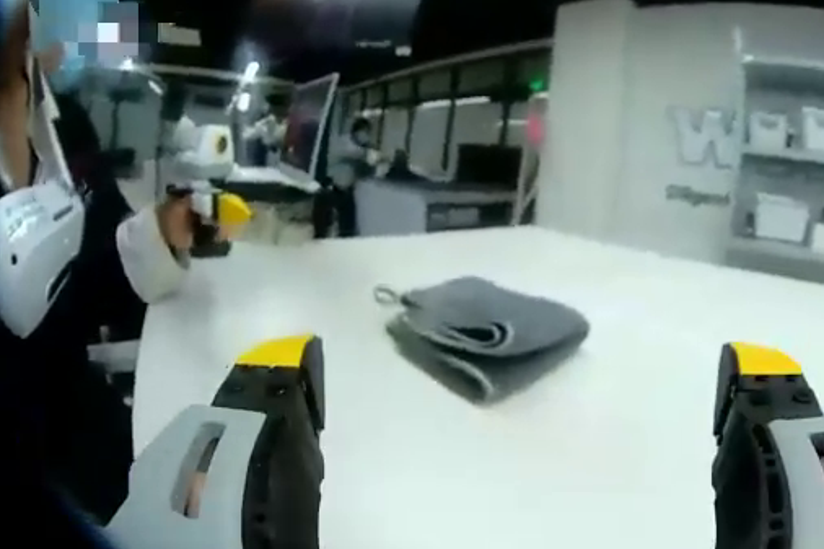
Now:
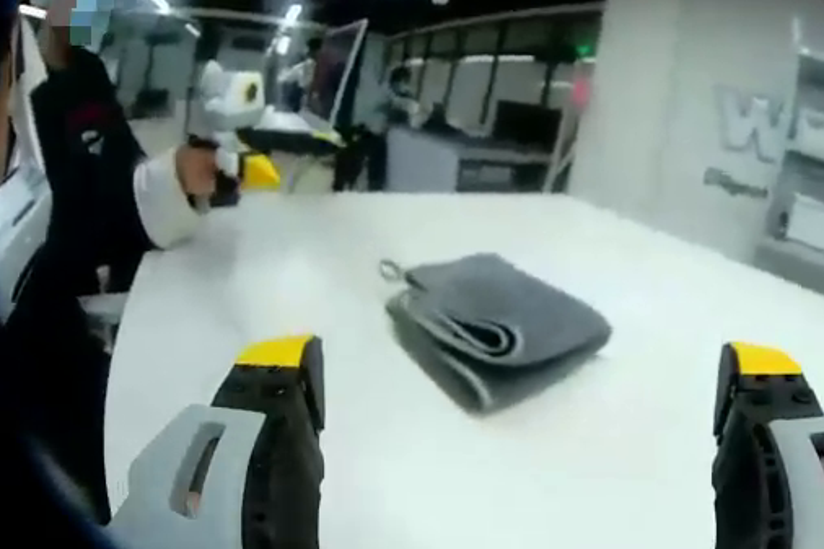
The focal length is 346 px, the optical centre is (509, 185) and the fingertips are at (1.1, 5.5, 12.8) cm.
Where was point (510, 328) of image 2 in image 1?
[501, 323]
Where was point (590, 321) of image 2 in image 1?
[570, 318]
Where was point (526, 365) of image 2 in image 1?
[519, 355]
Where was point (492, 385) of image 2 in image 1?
[491, 373]
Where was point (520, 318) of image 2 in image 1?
[508, 317]
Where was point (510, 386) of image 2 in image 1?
[506, 375]
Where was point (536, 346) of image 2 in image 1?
[526, 338]
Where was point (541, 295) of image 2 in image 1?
[523, 302]
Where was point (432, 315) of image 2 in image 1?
[429, 326]
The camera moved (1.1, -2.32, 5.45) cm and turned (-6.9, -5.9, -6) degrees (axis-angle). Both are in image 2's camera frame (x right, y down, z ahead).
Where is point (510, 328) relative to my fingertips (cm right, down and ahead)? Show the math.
Match in image 1: (501, 323)
Lens distortion: small
Corrected for the turn = (501, 323) rotated by (6.9, 5.9, 6) degrees = (525, 277)
Parallax in y = 277 - 328 = -51 px
Pixels from centre = 277 - 185 = 92 px
Depth = (focal length * move down - pixels from centre * move ahead) / parallax = (346 * (-2.32) - 92 * 5.45) / (-51) = (-802.72 - 501.4) / (-51) = -1304.12 / (-51) = 25.6 cm
Right of the camera ≈ 0.1 cm
Down from the camera ≈ 11.2 cm
Offset = (right, down, depth) - fingertips = (0.1, 11.2, 25.6) - (1.1, 5.5, 12.8) = (-1.0, 5.7, 12.8) cm
Between the fingers? no
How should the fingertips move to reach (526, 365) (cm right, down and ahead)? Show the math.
Match in image 1: (519, 355)
Lens distortion: large, but it has little effect on this depth
Corrected for the turn = (519, 355) rotated by (6.9, 5.9, 6) degrees = (538, 309)
Parallax in y = 309 - 365 = -56 px
Pixels from centre = 309 - 185 = 124 px
Depth = (focal length * move down - pixels from centre * move ahead) / parallax = (346 * (-2.32) - 124 * 5.45) / (-56) = (-802.72 - 675.8) / (-56) = -1478.52 / (-56) = 26.4 cm
Right of the camera ≈ 1.5 cm
Down from the camera ≈ 15.2 cm
Offset = (right, down, depth) - fingertips = (1.5, 15.2, 26.4) - (1.1, 5.5, 12.8) = (0.4, 9.7, 13.6) cm
Between the fingers? no
